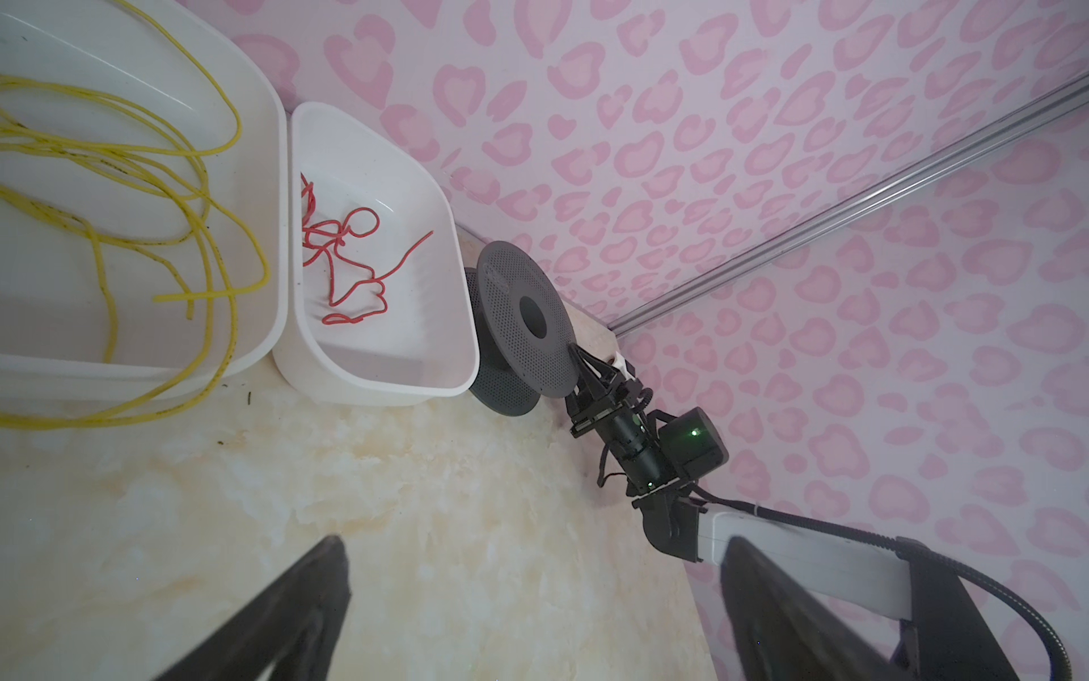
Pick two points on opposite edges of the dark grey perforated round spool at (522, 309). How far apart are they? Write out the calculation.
True span ≈ 19.4 cm
Edges: (494, 241), (560, 397)
Span in pixels = √((560 - 494)² + (397 - 241)²) = 169 px
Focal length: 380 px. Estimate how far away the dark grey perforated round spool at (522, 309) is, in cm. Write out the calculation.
Depth = focal length · true span / span in pixels = 380 · 19.4 / 169 = 43.6 cm
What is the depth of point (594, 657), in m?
0.424
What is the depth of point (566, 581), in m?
0.436
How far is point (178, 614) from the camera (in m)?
0.192
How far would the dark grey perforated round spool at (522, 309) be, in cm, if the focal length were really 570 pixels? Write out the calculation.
Depth = focal length · true span / span in pixels = 570 · 19.4 / 169 = 65.4 cm
